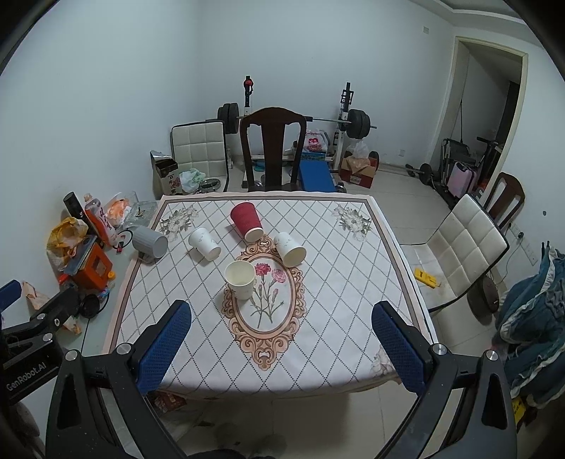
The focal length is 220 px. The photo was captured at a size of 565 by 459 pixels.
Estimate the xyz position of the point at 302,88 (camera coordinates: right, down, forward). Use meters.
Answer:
(0.229, -1.626, 1.925)

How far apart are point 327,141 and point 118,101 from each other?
6.820 feet

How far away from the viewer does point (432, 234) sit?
1.834 meters

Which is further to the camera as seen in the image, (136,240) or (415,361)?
(136,240)

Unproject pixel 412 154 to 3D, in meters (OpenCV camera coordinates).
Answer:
(1.878, -1.214, 2.518)

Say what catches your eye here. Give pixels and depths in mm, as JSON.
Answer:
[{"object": "white padded chair", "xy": [465, 243], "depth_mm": 823}, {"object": "red cup", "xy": [247, 222], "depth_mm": 654}, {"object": "grey cup", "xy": [150, 242], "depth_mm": 570}, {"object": "cream paper cup", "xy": [241, 279], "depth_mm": 506}, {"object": "dark wooden chair", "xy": [272, 151], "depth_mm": 1331}]

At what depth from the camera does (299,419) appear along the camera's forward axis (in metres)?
0.837

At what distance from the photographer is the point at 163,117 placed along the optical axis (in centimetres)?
114.7

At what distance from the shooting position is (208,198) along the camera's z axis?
2.738 feet

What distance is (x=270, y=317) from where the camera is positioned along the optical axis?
0.514 m

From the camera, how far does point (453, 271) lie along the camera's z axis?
888 millimetres

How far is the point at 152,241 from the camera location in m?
0.571

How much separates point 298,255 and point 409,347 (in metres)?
0.530

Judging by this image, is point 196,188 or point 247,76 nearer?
point 196,188

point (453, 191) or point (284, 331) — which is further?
point (453, 191)

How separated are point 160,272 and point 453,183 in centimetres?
316.5

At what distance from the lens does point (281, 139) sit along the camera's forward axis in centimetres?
129.6

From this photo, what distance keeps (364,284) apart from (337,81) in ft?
7.470
